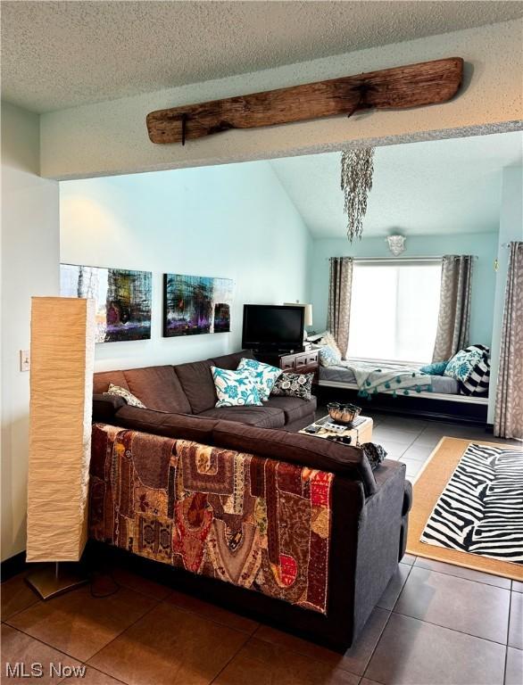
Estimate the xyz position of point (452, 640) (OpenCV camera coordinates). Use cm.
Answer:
(83, 130, 219)

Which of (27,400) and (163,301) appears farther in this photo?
(163,301)

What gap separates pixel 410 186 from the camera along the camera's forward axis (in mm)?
6016

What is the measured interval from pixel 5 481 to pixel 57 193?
156cm

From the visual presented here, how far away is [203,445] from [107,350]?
188 centimetres

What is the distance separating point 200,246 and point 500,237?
3.19m

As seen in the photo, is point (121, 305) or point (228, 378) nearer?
point (121, 305)

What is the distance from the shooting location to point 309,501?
2.05 m

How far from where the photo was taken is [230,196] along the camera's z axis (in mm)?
5469

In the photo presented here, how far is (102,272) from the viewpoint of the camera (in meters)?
3.76

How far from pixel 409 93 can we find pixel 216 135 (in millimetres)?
812

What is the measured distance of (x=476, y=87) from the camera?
1643 mm

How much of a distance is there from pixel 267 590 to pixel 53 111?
8.35ft

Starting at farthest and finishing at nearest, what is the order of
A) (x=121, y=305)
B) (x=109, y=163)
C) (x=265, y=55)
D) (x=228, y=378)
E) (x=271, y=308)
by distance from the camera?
1. (x=271, y=308)
2. (x=228, y=378)
3. (x=121, y=305)
4. (x=109, y=163)
5. (x=265, y=55)

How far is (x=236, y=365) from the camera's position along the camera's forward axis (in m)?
5.21

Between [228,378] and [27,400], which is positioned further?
[228,378]

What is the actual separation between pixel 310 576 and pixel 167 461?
0.82 metres

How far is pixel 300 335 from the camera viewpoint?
20.0 ft

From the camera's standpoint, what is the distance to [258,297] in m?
6.23

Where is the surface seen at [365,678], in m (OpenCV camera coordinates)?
(0.40, 1.31, 1.95)

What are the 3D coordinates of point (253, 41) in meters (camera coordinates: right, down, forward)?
(-0.03, -1.06, 1.77)

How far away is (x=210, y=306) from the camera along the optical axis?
5.16 meters

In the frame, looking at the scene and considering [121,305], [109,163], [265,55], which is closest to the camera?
[265,55]
